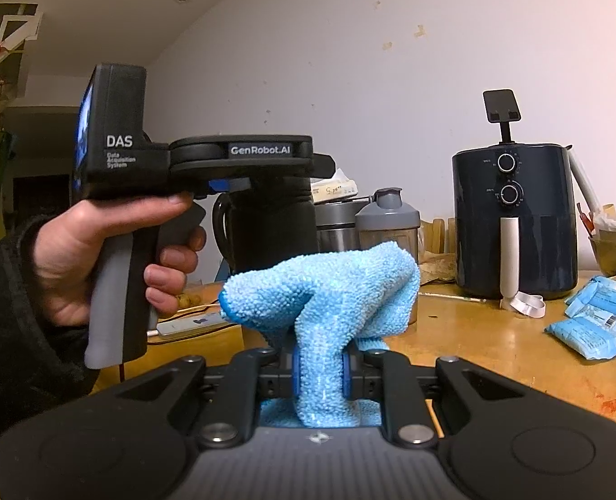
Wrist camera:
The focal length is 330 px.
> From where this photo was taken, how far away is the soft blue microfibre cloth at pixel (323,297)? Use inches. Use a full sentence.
The soft blue microfibre cloth at pixel (323,297) sits 4 in from the camera.
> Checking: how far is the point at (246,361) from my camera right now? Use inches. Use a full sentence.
The range from the camera to the point at (246,361) is 4 in.
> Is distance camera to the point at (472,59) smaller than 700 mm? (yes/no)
no
